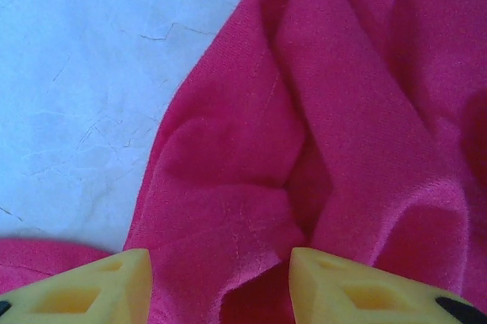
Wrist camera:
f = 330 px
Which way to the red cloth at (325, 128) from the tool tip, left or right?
Right for the red cloth.
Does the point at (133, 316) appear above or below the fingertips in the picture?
In the picture, the point at (133, 316) is below the fingertips.
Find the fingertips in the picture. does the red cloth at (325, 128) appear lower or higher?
In the picture, the red cloth at (325, 128) appears higher than the fingertips.
